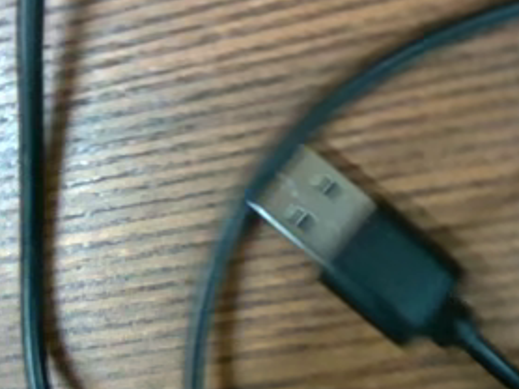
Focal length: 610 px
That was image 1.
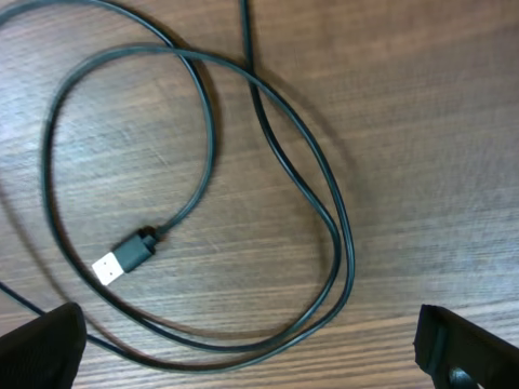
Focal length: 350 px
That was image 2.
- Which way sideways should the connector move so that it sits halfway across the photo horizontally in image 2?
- right
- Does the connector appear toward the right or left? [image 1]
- right
